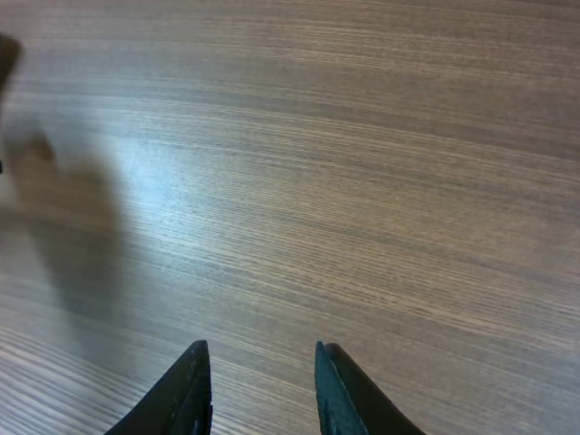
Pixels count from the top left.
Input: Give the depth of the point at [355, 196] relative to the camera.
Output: 343mm
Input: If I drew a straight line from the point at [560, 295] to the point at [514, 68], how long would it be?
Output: 188mm
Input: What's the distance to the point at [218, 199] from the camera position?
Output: 365mm
